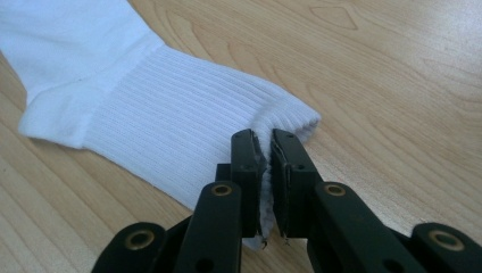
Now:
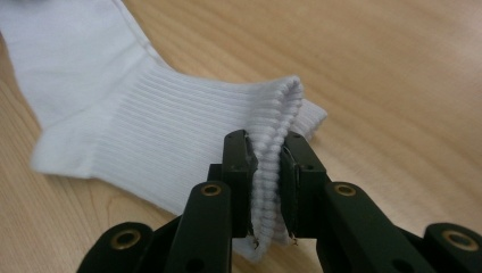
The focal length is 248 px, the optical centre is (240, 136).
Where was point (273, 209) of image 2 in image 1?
moved
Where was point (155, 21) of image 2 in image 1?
out of view
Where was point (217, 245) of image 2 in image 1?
on the gripper
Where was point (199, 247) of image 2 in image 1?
on the gripper
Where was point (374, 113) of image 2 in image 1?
out of view
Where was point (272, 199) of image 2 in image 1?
moved
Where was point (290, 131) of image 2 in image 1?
moved
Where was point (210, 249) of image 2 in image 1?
on the gripper
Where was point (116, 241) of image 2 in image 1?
on the gripper
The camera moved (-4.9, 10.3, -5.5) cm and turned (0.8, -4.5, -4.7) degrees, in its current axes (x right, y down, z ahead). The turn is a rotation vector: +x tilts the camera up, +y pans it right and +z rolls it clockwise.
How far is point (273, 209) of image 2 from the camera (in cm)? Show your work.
Match in image 1: it moved, so can't triangulate
Depth: about 9.1 cm
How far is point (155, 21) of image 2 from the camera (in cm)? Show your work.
Match in image 1: out of view, so can't triangulate
Depth: about 18.8 cm
